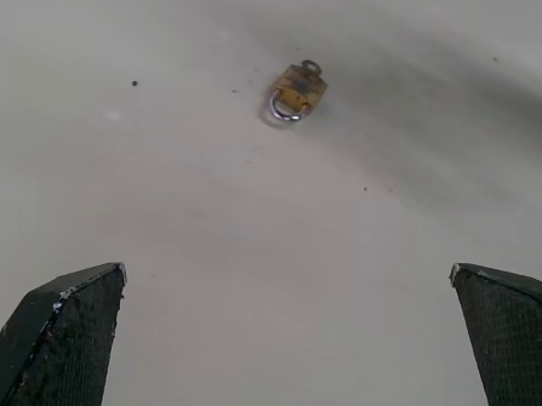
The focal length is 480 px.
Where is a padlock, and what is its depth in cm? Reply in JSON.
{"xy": [296, 90], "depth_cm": 23.3}
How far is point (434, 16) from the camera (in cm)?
32.4
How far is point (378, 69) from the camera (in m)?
0.27
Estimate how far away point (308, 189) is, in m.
0.20
